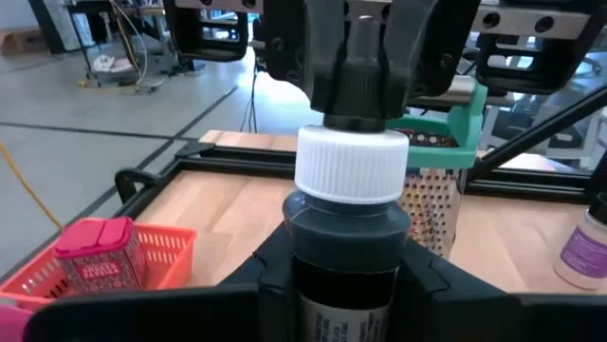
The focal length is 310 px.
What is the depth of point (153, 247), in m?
0.37
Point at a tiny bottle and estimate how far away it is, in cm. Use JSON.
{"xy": [580, 265], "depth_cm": 35.3}
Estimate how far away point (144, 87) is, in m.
3.65
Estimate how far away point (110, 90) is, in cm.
360.8
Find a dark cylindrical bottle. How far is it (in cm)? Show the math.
Pixel: (346, 219)
Endpoints: (289, 234), (406, 234)
Apparent size = 406 − 289 = 117 px
True size ≈ 2.8 cm
Distance from the camera = focal length × true size / apparent size = 310 × 2.8 / 117 = 7.4 cm
